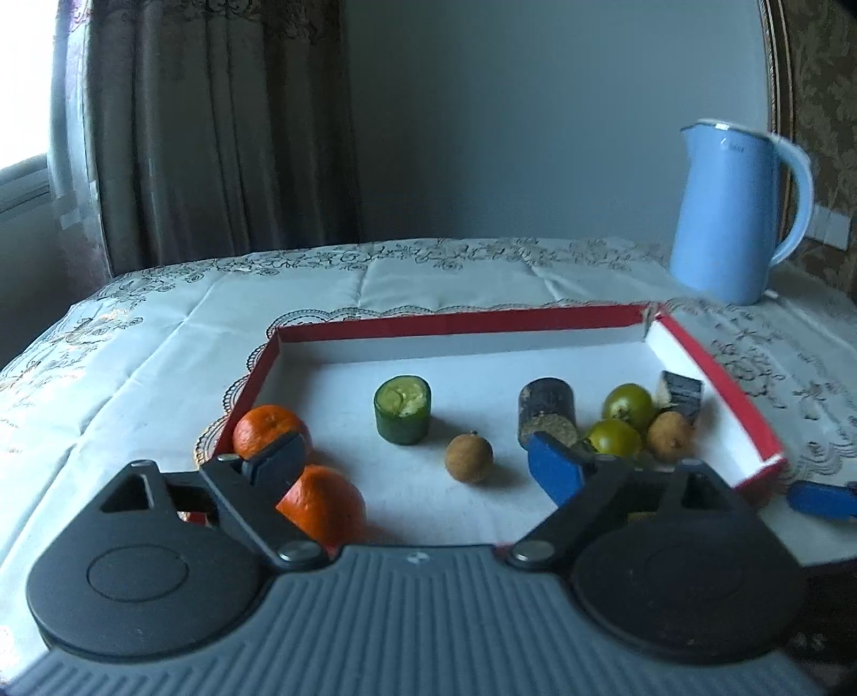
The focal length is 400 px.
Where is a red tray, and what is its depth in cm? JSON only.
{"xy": [455, 323], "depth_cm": 30.0}
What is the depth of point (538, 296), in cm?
40.7
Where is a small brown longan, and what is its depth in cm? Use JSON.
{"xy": [468, 458], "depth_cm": 19.0}
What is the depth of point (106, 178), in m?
0.508
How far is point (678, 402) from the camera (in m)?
0.204
